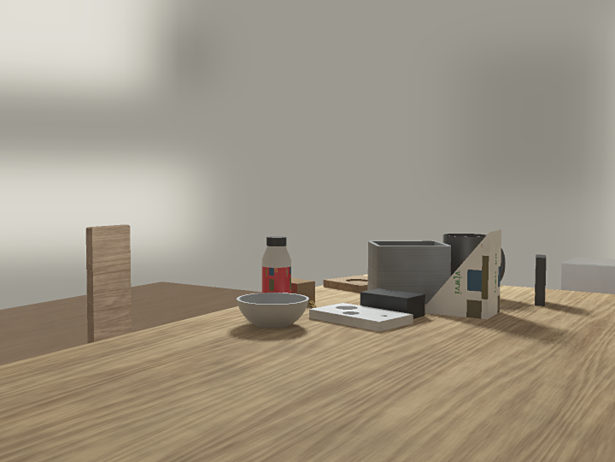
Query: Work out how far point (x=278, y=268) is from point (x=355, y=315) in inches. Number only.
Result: 6.1
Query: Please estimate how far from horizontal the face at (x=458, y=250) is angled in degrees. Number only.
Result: 90
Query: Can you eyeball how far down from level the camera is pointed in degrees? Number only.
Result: 4
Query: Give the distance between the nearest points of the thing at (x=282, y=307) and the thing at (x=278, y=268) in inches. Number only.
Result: 2.3
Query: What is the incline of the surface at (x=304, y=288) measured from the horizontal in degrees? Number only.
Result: 90
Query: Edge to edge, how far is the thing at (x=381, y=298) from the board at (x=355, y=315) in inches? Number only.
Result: 0.2
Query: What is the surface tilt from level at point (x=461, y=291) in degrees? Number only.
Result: 90
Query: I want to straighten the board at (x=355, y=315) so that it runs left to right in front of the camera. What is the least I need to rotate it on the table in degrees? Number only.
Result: 44
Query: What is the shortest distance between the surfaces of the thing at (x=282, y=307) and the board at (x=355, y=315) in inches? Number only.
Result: 1.1
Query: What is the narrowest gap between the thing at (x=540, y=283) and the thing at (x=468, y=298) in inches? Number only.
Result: 3.4
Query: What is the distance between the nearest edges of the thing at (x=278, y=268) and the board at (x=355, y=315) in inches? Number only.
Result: 2.6
